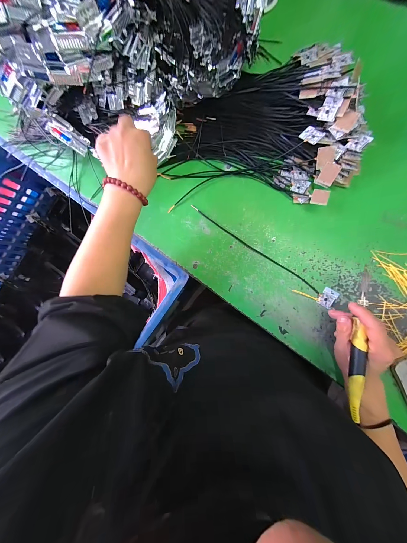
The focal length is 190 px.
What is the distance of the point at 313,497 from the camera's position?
0.464ft

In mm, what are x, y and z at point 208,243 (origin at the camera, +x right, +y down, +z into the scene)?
(10, -54, 370)

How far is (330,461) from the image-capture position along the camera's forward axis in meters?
0.167

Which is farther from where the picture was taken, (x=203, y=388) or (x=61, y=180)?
(x=61, y=180)

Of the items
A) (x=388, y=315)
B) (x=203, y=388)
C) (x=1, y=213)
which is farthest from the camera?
(x=1, y=213)

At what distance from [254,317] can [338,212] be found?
236 mm

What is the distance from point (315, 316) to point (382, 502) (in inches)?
8.47

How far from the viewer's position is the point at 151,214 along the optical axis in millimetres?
386

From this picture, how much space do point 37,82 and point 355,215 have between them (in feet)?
1.821

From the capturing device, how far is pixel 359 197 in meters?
0.339

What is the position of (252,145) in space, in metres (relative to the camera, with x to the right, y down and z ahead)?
(0.091, -0.231, 0.353)

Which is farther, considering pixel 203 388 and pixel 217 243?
pixel 217 243

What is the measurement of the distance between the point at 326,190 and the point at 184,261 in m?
0.276

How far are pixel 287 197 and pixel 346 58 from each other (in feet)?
0.727

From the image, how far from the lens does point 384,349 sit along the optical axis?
0.244 metres

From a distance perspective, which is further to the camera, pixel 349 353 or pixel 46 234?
pixel 46 234

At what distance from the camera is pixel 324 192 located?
0.326 metres

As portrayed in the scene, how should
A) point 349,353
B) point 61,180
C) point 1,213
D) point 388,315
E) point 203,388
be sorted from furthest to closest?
point 1,213, point 61,180, point 388,315, point 349,353, point 203,388

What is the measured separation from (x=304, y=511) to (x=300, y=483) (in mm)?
14

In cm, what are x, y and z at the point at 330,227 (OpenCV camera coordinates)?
(22.3, -7.8, 33.6)

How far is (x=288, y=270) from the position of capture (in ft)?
1.134

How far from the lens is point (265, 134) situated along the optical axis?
1.137ft

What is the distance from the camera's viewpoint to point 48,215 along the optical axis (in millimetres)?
692
